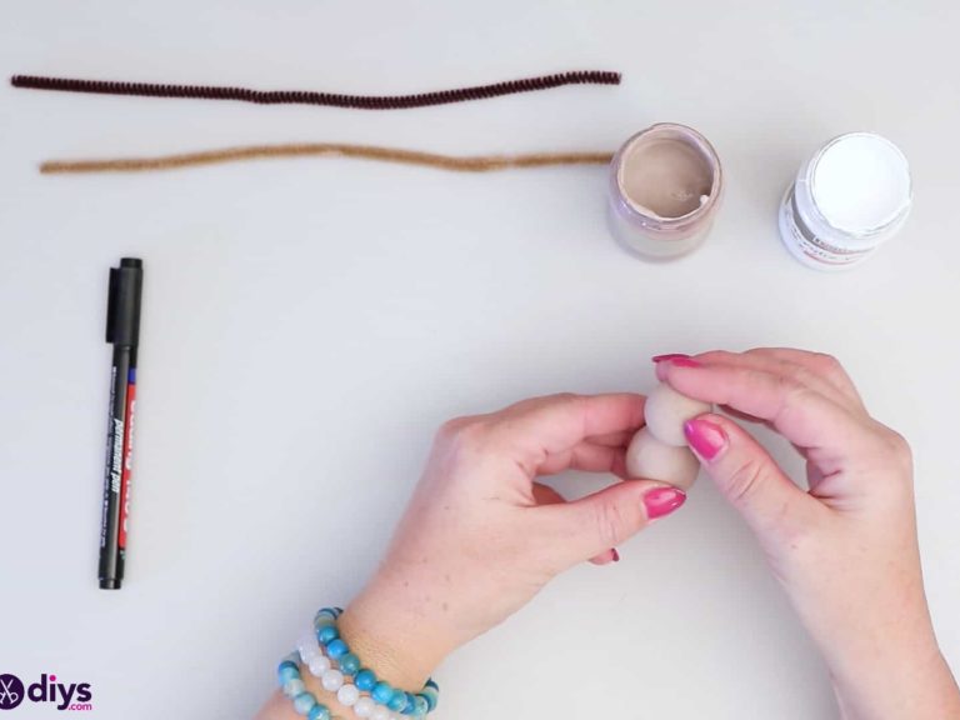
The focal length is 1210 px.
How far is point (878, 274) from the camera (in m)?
0.543
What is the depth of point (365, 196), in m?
0.545
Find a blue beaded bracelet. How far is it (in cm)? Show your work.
Location: (358, 676)
Edge pixels: (304, 636), (420, 718)
Size in the image = sqrt((420 - 304)**2 + (718 - 636)**2) = 142 px
Actual size ~ 5.5 cm
Depth = focal length * actual size / size in the image = 1210 * 5.5 / 142 = 46.9 cm
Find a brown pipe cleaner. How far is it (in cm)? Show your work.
Location: (316, 96)
Edge pixels: (15, 86), (619, 81)
Size in the image = sqrt((619 - 15)**2 + (86 - 81)**2) = 604 px
Actual size ~ 27.2 cm
Depth = focal length * actual size / size in the image = 1210 * 27.2 / 604 = 54.5 cm
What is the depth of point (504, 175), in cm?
54.3
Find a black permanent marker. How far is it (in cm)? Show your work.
Location: (120, 416)
Edge pixels: (113, 588), (128, 258)
Size in the image = sqrt((128 - 113)**2 + (588 - 258)**2) = 330 px
Actual size ~ 14.5 cm
Depth = focal length * actual size / size in the image = 1210 * 14.5 / 330 = 53.2 cm
